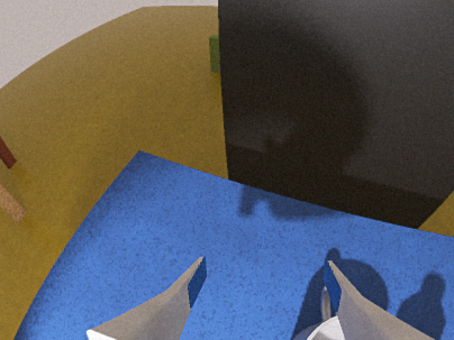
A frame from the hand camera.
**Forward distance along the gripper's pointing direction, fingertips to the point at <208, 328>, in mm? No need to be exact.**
About 64 millimetres along the axis.

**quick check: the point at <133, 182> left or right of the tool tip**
Left, no doubt.

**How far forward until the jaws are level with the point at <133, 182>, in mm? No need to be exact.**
Looks like 190 millimetres.

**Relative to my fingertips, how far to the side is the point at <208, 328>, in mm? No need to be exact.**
That's 59 millimetres left.

